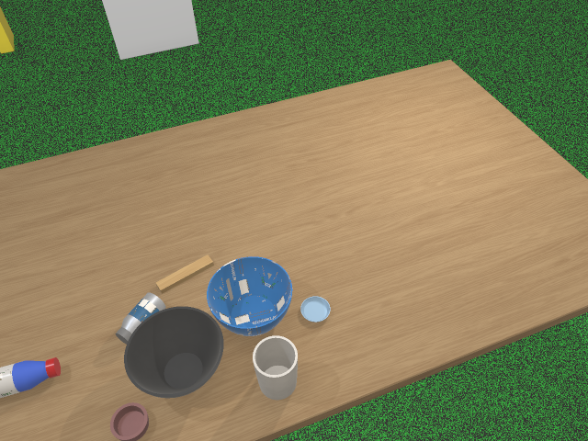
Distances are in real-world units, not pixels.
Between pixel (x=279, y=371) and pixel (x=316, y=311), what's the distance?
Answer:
12.9 centimetres
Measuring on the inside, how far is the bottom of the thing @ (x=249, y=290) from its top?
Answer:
7.6 centimetres
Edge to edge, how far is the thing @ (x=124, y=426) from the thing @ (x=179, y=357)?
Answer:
3.0 centimetres
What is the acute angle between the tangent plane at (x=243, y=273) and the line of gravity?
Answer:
20°
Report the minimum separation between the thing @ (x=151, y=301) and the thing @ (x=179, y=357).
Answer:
3.9 centimetres
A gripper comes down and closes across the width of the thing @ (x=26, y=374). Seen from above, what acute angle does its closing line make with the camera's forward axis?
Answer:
18°
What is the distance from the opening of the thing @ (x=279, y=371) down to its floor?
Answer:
8.7 centimetres
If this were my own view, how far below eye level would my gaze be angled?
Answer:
48°
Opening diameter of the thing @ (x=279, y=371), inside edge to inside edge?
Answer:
6.0 centimetres
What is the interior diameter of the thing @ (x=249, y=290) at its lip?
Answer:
13.9 centimetres
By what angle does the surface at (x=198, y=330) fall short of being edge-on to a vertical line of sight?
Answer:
29°
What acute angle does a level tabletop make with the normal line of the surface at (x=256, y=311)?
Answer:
90°
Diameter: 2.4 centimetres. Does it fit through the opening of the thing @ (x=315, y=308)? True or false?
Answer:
True
